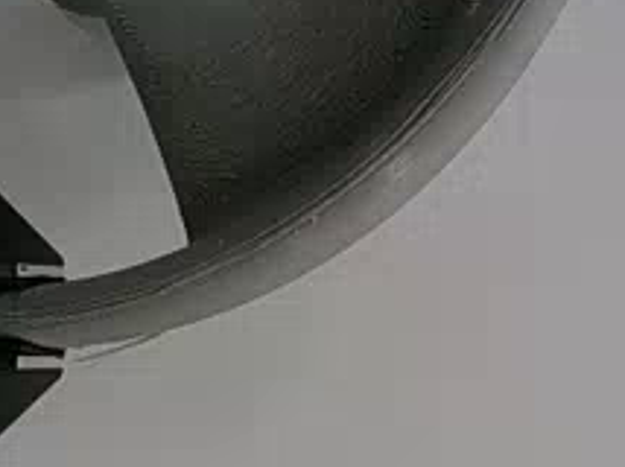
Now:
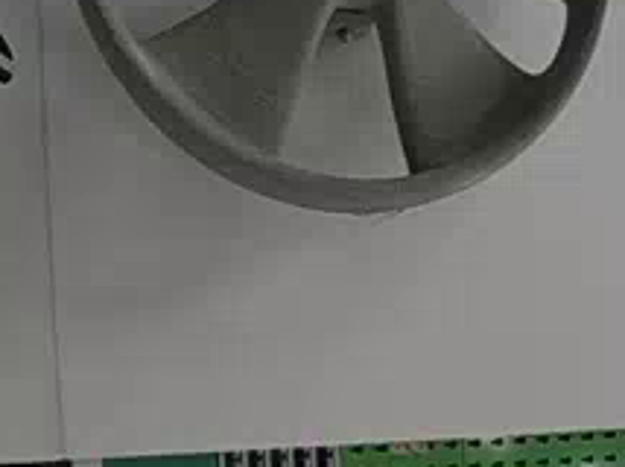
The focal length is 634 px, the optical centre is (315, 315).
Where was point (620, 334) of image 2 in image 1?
out of view
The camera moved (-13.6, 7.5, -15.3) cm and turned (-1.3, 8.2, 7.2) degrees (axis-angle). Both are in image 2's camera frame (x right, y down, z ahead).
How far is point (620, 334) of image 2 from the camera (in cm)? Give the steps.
Same point in image 1: out of view, so can't triangulate
Depth ≈ 43.8 cm
